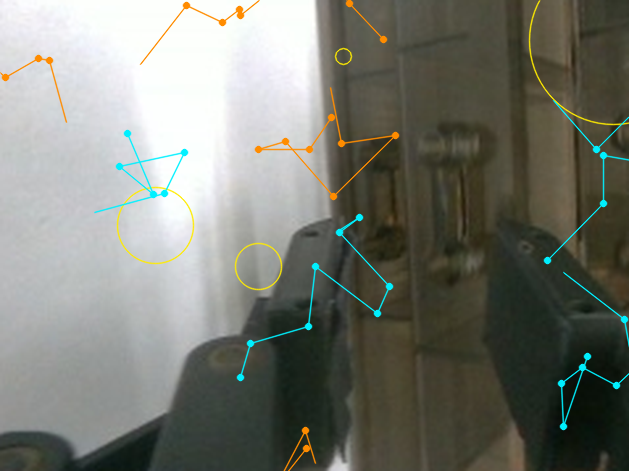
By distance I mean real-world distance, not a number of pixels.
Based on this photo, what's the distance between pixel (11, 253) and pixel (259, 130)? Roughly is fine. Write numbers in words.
three inches
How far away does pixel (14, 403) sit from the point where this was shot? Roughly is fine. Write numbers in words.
five inches
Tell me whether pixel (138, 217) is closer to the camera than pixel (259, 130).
yes
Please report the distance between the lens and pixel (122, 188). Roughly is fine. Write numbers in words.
five inches
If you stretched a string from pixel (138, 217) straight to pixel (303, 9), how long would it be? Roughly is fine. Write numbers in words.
three inches
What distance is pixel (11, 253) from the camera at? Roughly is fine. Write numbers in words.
five inches
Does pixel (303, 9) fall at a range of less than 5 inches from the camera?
no
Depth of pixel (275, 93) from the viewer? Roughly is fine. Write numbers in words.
six inches
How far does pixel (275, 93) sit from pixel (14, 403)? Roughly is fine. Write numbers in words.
four inches
